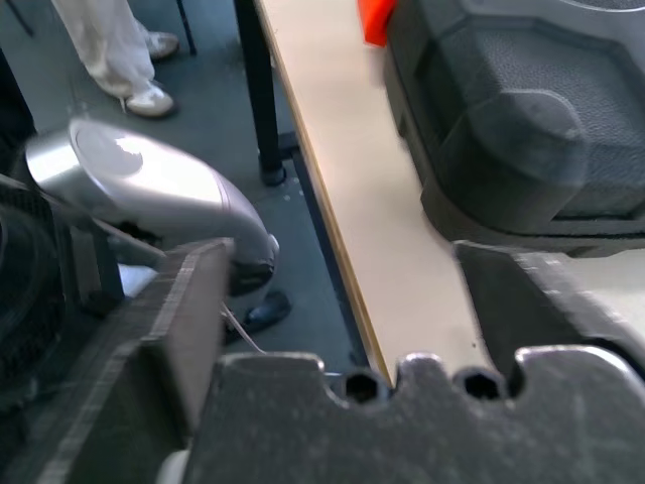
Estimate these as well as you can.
Is it pixel (71,462) or pixel (552,285) that's closer to the camera?
Answer:
pixel (71,462)
Is the gap between the camera and pixel (217,206) smaller than 200 mm? Reply YES or NO.
Answer:
NO
How much distance separates the camera from pixel (446,148), in millimetres? Just the number.
Answer:
138
How far does the camera sit from pixel (72,132), in millimetres? Just the number.
Answer:
294
Estimate the distance between the camera and pixel (591,178). (in millimetres) Just the number.
Answer:
120
What's the distance to pixel (529,147) from the camera position, in millimetres? Just the number.
Answer:
116
How far would I have to move to get from pixel (72,132) to pixel (552,285) in a straight line, in millimetres? Just the number.
Answer:
328
